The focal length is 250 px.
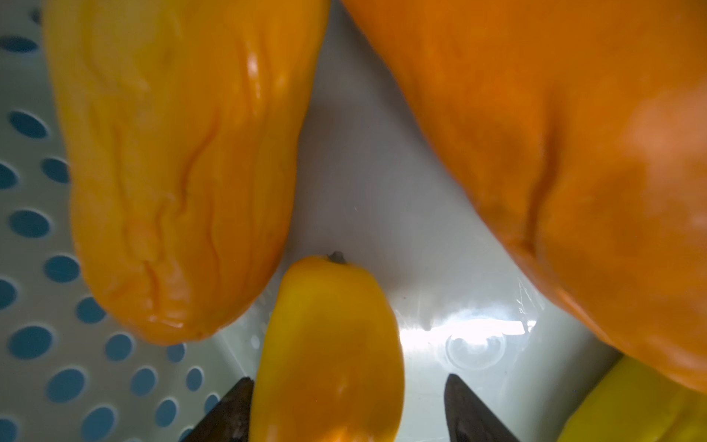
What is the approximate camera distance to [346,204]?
9.8cm

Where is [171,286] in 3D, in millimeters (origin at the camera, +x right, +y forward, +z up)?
(-46, 60, -15)

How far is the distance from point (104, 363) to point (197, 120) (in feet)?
0.279

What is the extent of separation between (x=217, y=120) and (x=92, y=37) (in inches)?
0.87

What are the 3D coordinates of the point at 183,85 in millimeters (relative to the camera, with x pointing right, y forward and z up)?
(-33, 49, 24)

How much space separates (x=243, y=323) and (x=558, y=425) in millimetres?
158

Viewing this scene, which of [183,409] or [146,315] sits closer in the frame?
[146,315]

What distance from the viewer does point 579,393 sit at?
0.107 meters

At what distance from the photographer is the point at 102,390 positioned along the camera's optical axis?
7.5cm

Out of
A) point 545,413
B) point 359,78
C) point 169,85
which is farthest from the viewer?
point 545,413

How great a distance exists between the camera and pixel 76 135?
51mm

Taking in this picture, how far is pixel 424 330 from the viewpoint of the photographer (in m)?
0.108

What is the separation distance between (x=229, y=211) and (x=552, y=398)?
0.497 feet

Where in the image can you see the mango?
(328, 344)

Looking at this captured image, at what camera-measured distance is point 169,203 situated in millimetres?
54

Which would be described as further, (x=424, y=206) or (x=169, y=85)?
(x=424, y=206)

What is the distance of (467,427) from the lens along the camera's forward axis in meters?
0.069

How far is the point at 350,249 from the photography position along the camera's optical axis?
0.338 ft
